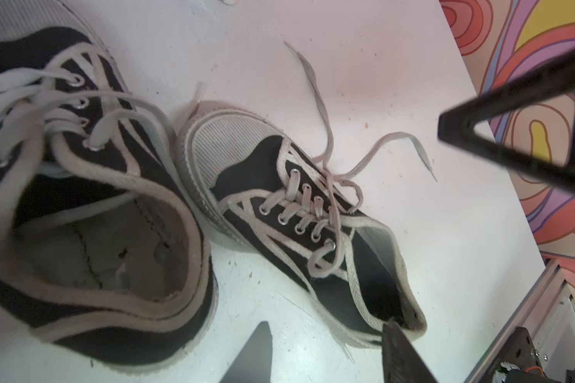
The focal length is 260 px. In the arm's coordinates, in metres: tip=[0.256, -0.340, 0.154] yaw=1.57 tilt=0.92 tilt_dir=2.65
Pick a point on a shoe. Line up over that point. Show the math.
Shoe: pixel (89, 248)
Where the gripper would land: (233, 305)
Gap right in the picture ≈ -0.094 m
Gap up in the picture ≈ 0.037 m
Picture right, in the arm's axes = (cos(yaw), sin(yaw)) = (cos(1.57), sin(1.57)) = (0.001, 1.000)
Picture up, in the arm's axes = (-sin(yaw), cos(yaw)) = (-1.000, 0.001)
Move = gap right × picture right + gap up × picture up = -0.094 × (0.001, 1.000) + 0.037 × (-1.000, 0.001) = (-0.037, -0.094) m
New position = tip + move = (0.256, -0.340) + (-0.037, -0.094) = (0.219, -0.434) m
Distance to move = √((-0.037)² + (-0.094)²) = 0.101 m
Lined up already (within 0.02 m)? 0.101 ≥ 0.02, so no
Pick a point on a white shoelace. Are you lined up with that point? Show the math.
White shoelace: pixel (312, 208)
Where the gripper would land: (233, 305)
Gap right in the picture ≈ 0.042 m
Gap up in the picture ≈ 0.069 m
Picture right, in the arm's axes = (cos(yaw), sin(yaw)) = (cos(1.57), sin(1.57)) = (0.001, 1.000)
Picture up, in the arm's axes = (-sin(yaw), cos(yaw)) = (-1.000, 0.001)
Move = gap right × picture right + gap up × picture up = 0.042 × (0.001, 1.000) + 0.069 × (-1.000, 0.001) = (-0.069, 0.042) m
New position = tip + move = (0.256, -0.340) + (-0.069, 0.042) = (0.187, -0.298) m
Distance to move = √((-0.069)² + 0.042²) = 0.081 m
Lined up (within 0.02 m)? 0.081 ≥ 0.02, so no
